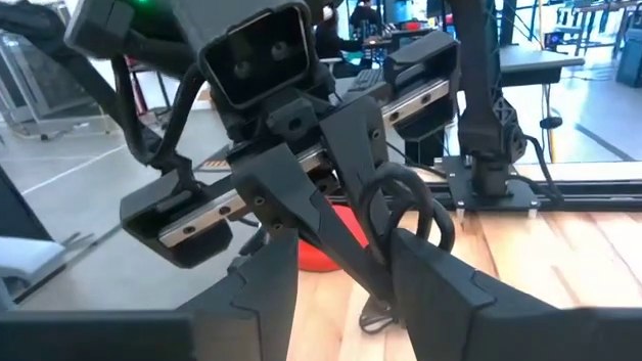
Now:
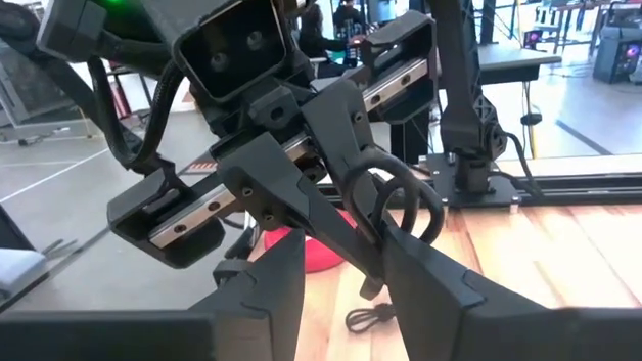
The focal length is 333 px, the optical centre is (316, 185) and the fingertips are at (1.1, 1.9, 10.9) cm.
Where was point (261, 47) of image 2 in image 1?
[285, 58]
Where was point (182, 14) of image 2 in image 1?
[210, 23]
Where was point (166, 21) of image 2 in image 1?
[194, 28]
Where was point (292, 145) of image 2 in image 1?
[307, 156]
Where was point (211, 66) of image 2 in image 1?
[233, 73]
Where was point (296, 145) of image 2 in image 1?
[311, 156]
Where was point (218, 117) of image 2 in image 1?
[236, 123]
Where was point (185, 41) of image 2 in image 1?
[211, 49]
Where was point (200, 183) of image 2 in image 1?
[213, 186]
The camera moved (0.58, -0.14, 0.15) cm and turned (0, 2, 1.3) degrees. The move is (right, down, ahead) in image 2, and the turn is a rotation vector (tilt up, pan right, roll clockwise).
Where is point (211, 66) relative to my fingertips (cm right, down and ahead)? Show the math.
Match in image 1: (233, 73)
Lens distortion: small
Without the rotation = (233, 73) rotated by (0, -2, -1.3) degrees = (218, 74)
Disparity in y = 74 - 66 = 8 px, too small to triangulate
Depth ~ 14.6 cm
Right of the camera = (x - centre x) * depth / focal length = (211 - 316) * 14.6 / 333 = -4.6 cm
Down from the camera = (y - centre y) * depth / focal length = (66 - 185) * 14.6 / 333 = -5.2 cm
Offset = (right, down, depth) - fingertips = (-4.6, -5.2, 14.6) - (1.1, 1.9, 10.9) = (-5.7, -7.1, 3.7) cm
Is that point where the fingertips would close? no
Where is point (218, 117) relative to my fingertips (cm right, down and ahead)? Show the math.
Match in image 1: (236, 123)
Lens distortion: small, but the point shifts too little to triangulate reliably
Depth ~ 15.9 cm
Right of the camera = (x - centre x) * depth / focal length = (218 - 316) * 15.9 / 333 = -4.7 cm
Down from the camera = (y - centre y) * depth / focal length = (117 - 185) * 15.9 / 333 = -3.2 cm
Offset = (right, down, depth) - fingertips = (-4.7, -3.2, 15.9) - (1.1, 1.9, 10.9) = (-5.8, -5.1, 5.0) cm
Is that point where the fingertips would close? no
